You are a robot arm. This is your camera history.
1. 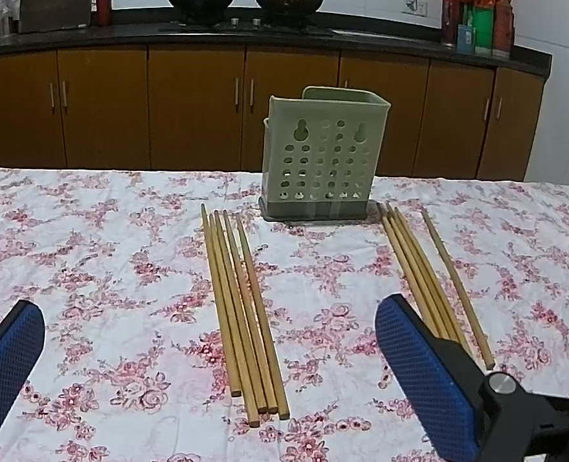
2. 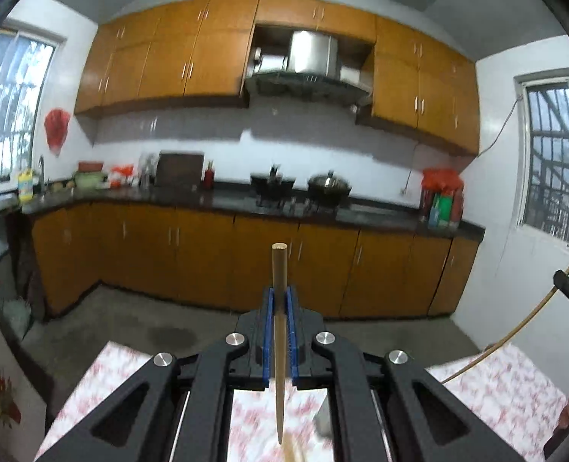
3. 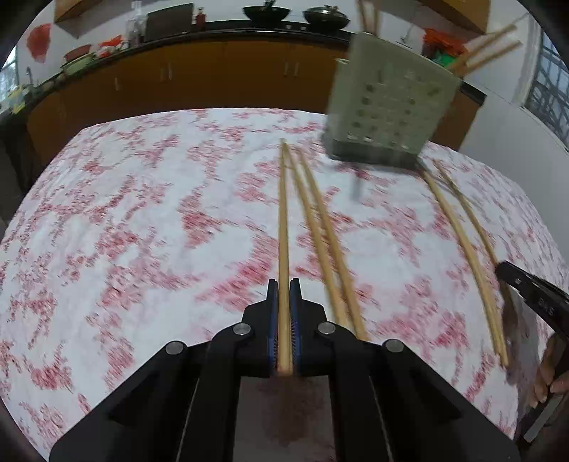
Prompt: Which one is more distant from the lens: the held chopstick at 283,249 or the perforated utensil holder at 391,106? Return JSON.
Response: {"result": "perforated utensil holder"}

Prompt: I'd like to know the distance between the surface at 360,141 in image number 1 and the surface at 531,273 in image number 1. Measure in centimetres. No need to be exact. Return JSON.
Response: {"result_cm": 26}

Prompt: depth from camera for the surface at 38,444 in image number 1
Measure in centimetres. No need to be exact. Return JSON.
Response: {"result_cm": 19}

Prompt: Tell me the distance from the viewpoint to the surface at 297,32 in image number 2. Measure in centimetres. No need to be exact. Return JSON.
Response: {"result_cm": 128}

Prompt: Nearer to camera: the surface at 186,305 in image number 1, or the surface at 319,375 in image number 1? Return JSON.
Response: {"result": "surface at 319,375 in image number 1"}

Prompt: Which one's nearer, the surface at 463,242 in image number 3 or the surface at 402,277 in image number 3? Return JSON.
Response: {"result": "surface at 402,277 in image number 3"}

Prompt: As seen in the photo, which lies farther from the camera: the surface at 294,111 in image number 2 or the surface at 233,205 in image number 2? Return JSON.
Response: {"result": "surface at 294,111 in image number 2"}

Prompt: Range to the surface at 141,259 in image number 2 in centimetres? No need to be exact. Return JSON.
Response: {"result_cm": 142}

